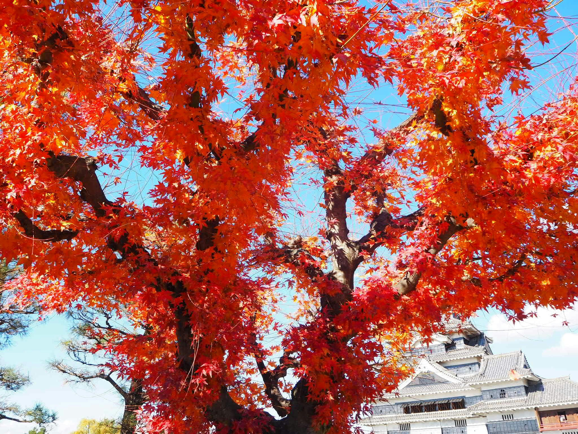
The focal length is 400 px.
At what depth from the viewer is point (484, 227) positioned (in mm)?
4727

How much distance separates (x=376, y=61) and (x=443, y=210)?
2.41 m

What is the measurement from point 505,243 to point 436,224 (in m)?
0.88

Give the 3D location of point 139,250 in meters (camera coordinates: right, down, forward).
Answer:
(-1.69, 0.38, 4.49)

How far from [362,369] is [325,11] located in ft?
13.8

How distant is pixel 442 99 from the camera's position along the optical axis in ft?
13.8

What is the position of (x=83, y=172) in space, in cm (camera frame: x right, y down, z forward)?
(-220, -47, 426)

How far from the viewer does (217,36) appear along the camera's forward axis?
11.0 feet

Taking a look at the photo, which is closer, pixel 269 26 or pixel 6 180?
pixel 269 26

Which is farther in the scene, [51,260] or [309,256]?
[309,256]

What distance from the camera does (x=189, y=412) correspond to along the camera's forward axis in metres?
4.78

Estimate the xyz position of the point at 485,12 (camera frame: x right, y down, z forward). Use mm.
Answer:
(1714, -1784, 3475)

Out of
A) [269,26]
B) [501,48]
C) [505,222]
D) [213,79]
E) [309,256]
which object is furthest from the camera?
[309,256]

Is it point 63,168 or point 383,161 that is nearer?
point 63,168

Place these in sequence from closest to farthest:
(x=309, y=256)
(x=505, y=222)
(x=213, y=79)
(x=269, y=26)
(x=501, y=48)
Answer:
(x=269, y=26) → (x=501, y=48) → (x=213, y=79) → (x=505, y=222) → (x=309, y=256)

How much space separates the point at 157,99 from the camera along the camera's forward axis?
4809mm

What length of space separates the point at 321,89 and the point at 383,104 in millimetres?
1955

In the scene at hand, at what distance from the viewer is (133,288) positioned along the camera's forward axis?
172 inches

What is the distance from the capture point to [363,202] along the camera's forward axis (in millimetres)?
6879

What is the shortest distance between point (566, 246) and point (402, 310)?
2.30 meters

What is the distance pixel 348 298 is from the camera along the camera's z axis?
5.79m

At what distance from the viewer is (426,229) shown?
5.21 m

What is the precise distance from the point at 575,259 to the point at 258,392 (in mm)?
5289
